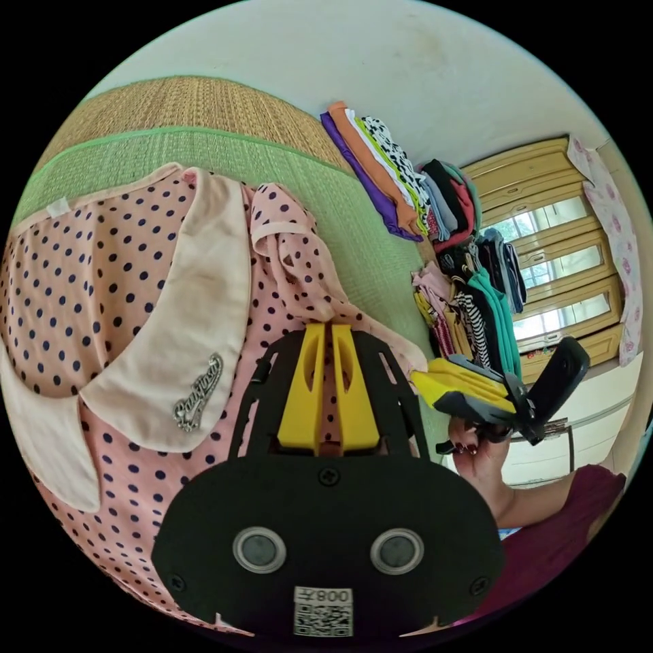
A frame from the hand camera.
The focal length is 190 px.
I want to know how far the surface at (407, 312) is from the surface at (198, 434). 472 mm
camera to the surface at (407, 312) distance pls 457 mm
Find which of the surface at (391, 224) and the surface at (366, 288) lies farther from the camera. the surface at (391, 224)
